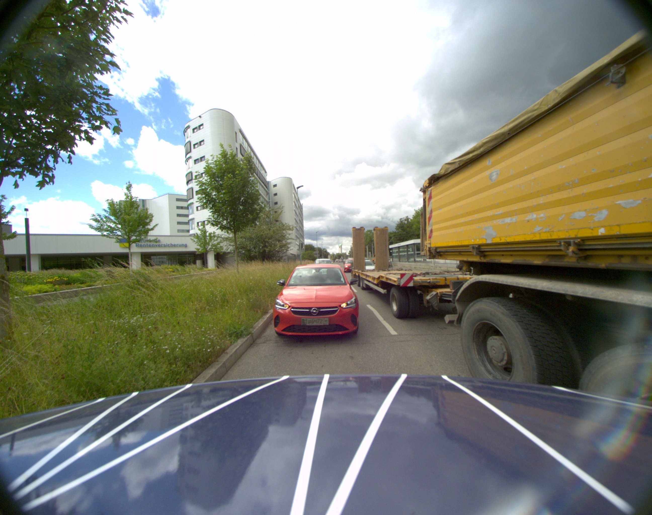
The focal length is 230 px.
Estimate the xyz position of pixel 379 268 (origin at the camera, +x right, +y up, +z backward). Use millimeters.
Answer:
(3335, -563, -14499)

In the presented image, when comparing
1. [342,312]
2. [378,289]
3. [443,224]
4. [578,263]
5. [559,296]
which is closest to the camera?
[578,263]

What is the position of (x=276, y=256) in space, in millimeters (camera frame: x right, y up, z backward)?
(-4858, 311, -21928)

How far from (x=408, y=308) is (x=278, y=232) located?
16.6 m

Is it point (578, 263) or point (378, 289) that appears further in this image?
point (378, 289)

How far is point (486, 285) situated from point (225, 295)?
6443 mm

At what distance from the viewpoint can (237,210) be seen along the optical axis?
34.1 ft

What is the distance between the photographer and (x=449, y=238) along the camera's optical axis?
2.83 metres

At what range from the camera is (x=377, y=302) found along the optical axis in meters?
8.64

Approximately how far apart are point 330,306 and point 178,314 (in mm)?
3214

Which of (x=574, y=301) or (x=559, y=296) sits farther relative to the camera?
(x=559, y=296)

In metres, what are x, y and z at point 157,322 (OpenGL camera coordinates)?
(-3.31, -1.21, -4.45)

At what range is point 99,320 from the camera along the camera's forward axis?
15.2 feet

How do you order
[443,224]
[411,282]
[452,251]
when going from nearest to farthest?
1. [452,251]
2. [443,224]
3. [411,282]

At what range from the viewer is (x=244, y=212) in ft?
35.5

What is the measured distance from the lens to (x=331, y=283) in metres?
6.10

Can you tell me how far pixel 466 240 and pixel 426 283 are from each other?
332cm

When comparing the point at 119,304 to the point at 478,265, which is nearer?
the point at 478,265

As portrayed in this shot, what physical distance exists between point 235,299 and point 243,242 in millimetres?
12702

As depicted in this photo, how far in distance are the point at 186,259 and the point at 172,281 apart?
133 feet

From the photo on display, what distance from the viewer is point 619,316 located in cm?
142

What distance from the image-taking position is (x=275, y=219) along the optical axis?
21.5 meters

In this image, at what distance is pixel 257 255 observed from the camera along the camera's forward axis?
19.1 meters
